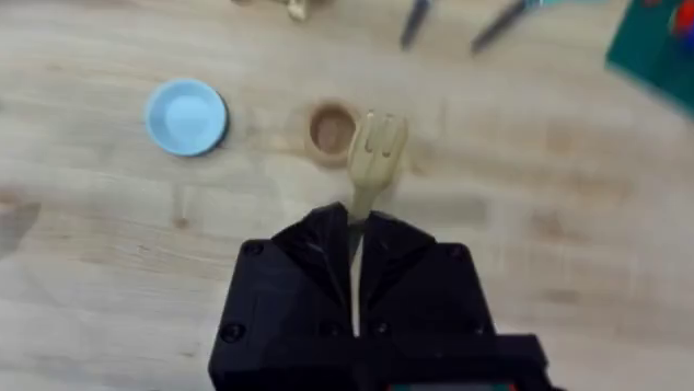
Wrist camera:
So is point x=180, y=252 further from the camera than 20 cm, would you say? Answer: yep
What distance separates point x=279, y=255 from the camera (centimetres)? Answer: I'd say 16.8 cm.
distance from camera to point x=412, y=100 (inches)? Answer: Depth: 17.3 in.
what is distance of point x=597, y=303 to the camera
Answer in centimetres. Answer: 43.5 cm, roughly.
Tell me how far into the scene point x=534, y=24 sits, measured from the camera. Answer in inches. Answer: Looks like 17.9 in.
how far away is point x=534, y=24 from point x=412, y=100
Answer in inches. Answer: 6.8 in or so.
